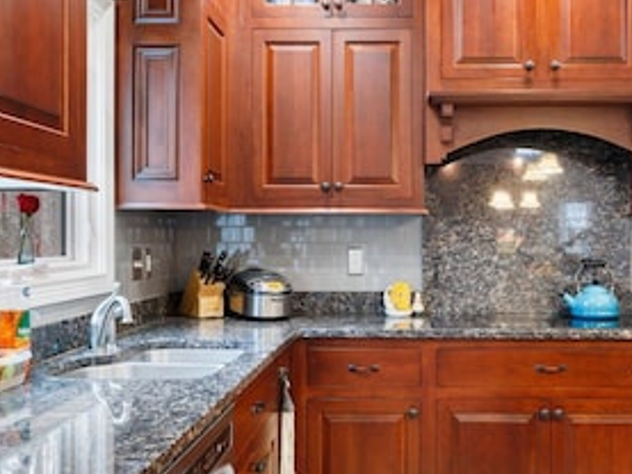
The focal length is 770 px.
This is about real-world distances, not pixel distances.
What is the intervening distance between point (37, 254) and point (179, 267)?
4.00 feet

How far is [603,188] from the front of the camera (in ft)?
11.5

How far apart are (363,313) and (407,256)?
337 mm

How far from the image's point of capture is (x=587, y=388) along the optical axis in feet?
9.69

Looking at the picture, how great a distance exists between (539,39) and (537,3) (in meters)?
0.15

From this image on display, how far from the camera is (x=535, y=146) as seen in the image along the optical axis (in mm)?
3560

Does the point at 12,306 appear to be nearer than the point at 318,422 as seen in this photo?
Yes

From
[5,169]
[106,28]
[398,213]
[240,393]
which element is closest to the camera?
[5,169]

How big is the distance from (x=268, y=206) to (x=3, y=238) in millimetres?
1341

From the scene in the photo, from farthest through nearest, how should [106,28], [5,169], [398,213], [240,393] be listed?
[398,213], [106,28], [240,393], [5,169]

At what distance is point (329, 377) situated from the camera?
3057 millimetres

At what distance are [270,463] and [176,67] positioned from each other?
56.5 inches

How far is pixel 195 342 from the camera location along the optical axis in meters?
2.66

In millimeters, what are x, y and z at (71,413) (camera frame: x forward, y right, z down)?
(1605, -486, 356)

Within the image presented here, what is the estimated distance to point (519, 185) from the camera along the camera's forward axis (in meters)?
3.56

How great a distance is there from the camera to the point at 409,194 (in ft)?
10.8

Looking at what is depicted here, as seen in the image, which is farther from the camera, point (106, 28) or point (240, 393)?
point (106, 28)

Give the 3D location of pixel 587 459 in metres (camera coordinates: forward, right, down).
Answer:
(2.95, 1.07, 0.88)

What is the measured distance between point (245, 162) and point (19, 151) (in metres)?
2.01

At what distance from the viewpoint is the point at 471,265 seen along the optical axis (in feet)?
11.8

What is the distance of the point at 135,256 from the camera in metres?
3.07

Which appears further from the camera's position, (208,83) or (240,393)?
(208,83)

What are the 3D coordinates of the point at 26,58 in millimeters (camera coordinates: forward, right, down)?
(1363, -490, -306)
